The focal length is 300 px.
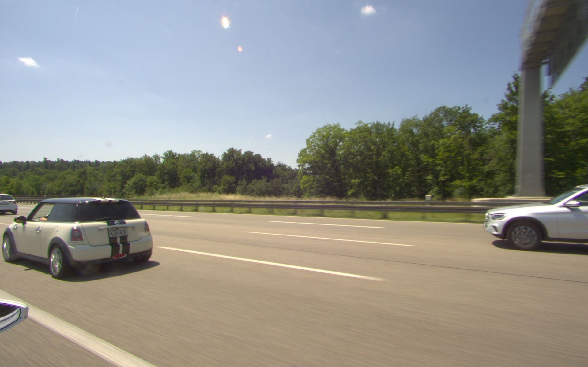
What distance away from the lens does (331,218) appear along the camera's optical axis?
57.5 ft

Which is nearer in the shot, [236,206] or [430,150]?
[236,206]

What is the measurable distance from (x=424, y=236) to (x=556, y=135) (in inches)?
1792

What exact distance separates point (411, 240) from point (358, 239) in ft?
5.33

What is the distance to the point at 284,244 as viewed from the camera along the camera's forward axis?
869 centimetres

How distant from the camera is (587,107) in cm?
3905

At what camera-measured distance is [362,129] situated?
5433cm

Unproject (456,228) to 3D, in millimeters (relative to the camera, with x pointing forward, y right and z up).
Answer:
(12552, 6773, -1571)

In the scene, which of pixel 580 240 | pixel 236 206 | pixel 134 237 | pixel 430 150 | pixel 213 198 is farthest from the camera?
pixel 430 150

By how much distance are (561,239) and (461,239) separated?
2.56 meters

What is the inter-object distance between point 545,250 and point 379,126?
48.2 metres

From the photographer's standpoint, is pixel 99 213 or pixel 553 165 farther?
pixel 553 165

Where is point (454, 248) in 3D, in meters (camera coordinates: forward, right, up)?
(8.14, 4.35, -1.54)

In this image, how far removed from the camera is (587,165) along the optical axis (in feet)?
120

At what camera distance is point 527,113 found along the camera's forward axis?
50.3 feet

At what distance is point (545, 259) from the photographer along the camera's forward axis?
6668mm

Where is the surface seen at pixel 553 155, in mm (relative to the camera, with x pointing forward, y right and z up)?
(40150, 34613, 4293)

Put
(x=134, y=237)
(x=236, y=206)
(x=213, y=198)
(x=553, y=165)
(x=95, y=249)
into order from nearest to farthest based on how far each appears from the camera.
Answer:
(x=95, y=249) < (x=134, y=237) < (x=236, y=206) < (x=213, y=198) < (x=553, y=165)

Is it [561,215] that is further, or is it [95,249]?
[561,215]

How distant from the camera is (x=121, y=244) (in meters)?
4.77

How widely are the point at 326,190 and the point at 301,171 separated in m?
8.28

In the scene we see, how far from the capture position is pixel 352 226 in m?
13.4

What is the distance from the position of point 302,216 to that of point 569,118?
4417 centimetres
